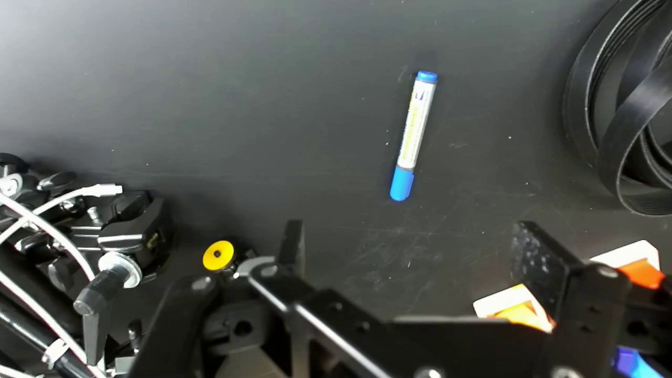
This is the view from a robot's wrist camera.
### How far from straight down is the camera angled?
29°

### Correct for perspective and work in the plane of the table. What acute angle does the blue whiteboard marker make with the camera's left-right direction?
83°

